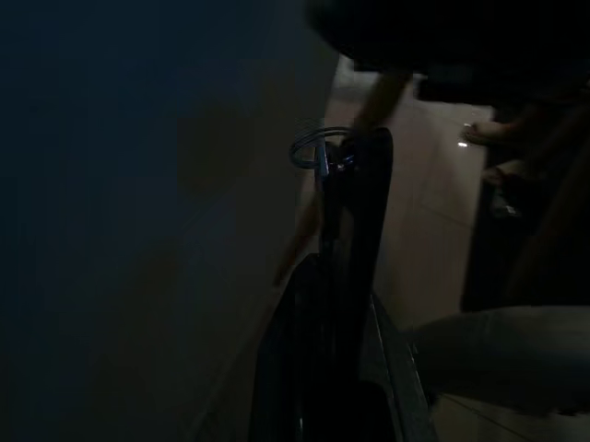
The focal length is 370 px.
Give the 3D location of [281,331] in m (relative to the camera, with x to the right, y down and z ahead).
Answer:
(-0.004, 0.023, 0.079)

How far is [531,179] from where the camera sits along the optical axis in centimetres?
91.4

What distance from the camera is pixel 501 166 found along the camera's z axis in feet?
3.18

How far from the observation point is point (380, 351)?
71mm

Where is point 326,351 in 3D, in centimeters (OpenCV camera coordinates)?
(0.5, 2.5, 7.2)

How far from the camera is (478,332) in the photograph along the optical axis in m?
0.36

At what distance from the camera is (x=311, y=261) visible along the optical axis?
0.320 feet

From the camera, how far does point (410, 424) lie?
6.3cm

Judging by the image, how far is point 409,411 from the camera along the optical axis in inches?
2.53

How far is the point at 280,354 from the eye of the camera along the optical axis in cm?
7.4

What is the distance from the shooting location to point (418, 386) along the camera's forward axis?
0.224ft

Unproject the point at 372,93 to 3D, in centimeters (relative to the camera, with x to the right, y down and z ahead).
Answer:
(10.4, -18.7, 52.6)

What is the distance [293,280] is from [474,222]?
96.0 centimetres
